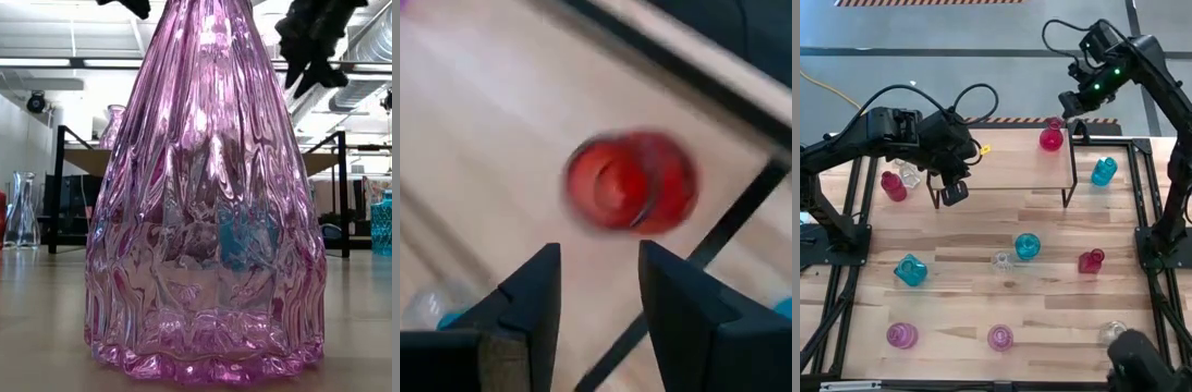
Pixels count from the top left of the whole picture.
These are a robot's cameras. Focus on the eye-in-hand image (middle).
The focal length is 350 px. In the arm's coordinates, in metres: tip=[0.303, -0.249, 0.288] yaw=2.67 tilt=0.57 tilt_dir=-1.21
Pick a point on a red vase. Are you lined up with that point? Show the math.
Red vase: pixel (631, 184)
Where the gripper would land: (673, 226)
Offset right in the image ≈ -0.005 m
Offset up in the image ≈ 0.025 m
Image right, in the arm's axes = (cos(yaw), sin(yaw)) = (cos(2.67), sin(2.67)) = (-0.891, 0.454)
Image up, in the arm's axes = (-sin(yaw), cos(yaw)) = (-0.454, -0.891)
Move = offset right × image right + offset up × image up = -0.005 × (-0.891, 0.454) + 0.025 × (-0.454, -0.891) = (-0.007, -0.025) m
Target = tip + move = (0.303, -0.249) + (-0.007, -0.025) = (0.296, -0.274) m
Distance to move = √((-0.007)² + (-0.025)²) = 0.026 m
Lined up (within 0.02 m)? 0.026 ≥ 0.02, so no
